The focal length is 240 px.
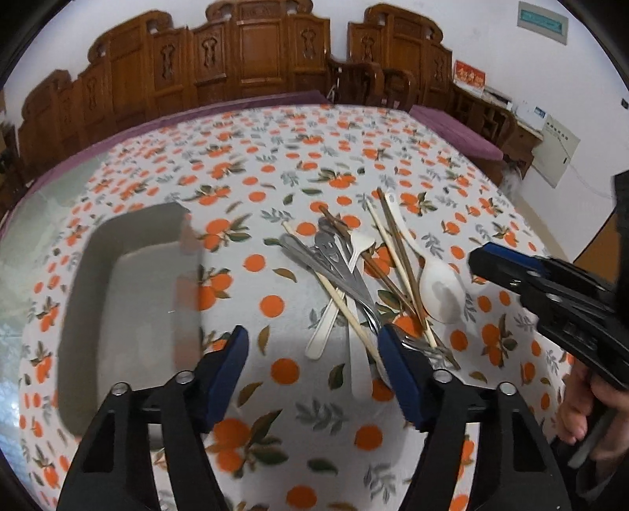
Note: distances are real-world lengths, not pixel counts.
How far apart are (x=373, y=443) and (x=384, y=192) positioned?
0.959 feet

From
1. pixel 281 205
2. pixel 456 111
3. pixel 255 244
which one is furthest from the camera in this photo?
pixel 456 111

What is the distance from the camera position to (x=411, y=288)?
0.693ft

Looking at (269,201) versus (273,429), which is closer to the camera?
(273,429)

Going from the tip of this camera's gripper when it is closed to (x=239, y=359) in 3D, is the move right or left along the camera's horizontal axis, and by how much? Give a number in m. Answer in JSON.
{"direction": "left", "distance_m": 0.034}

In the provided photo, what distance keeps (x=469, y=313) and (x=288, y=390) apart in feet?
0.612

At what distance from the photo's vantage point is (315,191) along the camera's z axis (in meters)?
0.299

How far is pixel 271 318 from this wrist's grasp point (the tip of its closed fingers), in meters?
0.073

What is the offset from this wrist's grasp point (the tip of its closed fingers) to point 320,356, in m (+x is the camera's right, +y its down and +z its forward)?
(0.005, 0.034, 0.047)

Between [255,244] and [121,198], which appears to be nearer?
[255,244]

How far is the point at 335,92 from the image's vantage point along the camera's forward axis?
0.872m

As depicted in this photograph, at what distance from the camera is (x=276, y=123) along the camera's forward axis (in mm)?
444

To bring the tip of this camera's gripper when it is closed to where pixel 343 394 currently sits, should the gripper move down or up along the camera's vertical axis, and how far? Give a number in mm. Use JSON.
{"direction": "down", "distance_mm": 59}

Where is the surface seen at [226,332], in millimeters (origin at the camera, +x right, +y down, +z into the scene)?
(-72, 53, 184)

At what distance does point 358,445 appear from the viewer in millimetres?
137

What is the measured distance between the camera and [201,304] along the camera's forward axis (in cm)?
19.7

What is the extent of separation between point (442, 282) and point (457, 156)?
0.411 m

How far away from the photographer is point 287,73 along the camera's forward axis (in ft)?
2.941

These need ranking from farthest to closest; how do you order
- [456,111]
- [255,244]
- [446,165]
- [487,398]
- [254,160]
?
[456,111]
[446,165]
[254,160]
[255,244]
[487,398]

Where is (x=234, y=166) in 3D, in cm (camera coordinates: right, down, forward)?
(-12.2, -15.4, 33.1)

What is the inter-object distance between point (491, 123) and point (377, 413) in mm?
1433

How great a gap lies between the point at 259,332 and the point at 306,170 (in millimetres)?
240

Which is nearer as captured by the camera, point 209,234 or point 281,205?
point 209,234

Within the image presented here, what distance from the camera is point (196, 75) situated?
0.782m

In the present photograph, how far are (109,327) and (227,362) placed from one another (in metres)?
0.183

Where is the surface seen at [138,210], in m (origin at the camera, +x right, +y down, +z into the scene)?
(-0.176, -0.057, 0.191)

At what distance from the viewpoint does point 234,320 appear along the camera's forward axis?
0.191 metres
